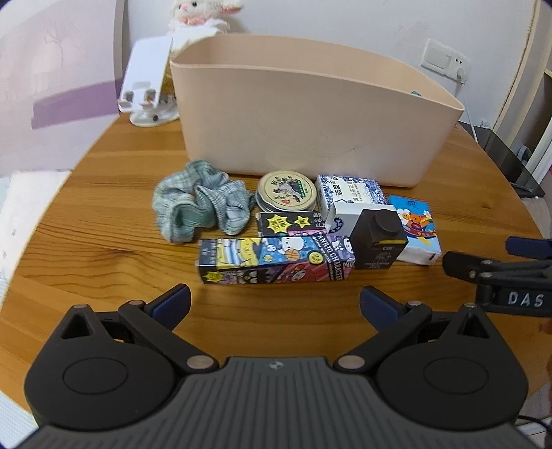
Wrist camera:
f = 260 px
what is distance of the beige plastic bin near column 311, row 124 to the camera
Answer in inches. Close to 8.0 in.
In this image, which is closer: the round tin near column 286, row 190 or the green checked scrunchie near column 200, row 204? The green checked scrunchie is in front.
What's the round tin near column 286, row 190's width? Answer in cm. About 5.3 cm, judging by the image.
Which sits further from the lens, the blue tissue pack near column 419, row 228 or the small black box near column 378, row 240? I think the blue tissue pack.
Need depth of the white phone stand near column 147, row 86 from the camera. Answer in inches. Maybe 10.9 in.
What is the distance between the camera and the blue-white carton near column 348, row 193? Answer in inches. Roughly 8.8 in from the viewpoint.
